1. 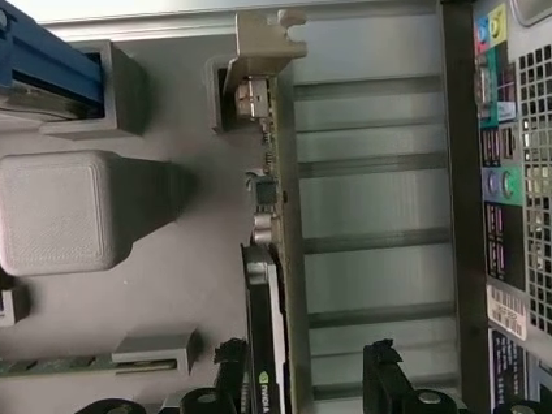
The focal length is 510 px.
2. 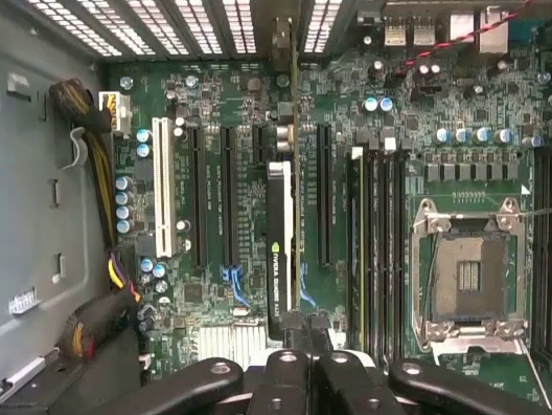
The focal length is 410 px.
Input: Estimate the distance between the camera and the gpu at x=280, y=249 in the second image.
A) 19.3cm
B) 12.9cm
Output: A
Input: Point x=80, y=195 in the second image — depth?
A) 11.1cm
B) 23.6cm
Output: B
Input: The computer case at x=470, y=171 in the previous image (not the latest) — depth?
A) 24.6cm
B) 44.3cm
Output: A
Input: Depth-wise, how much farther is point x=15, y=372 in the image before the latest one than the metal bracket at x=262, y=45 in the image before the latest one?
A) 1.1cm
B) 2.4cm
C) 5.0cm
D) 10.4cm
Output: D
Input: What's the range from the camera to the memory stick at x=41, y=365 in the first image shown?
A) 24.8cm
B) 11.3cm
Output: A
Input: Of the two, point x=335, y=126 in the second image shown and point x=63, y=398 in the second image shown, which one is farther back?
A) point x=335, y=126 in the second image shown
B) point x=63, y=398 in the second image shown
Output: A
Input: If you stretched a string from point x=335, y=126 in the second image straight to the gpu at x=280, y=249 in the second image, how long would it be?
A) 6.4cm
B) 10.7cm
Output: B
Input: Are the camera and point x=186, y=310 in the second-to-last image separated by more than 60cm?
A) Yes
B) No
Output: B
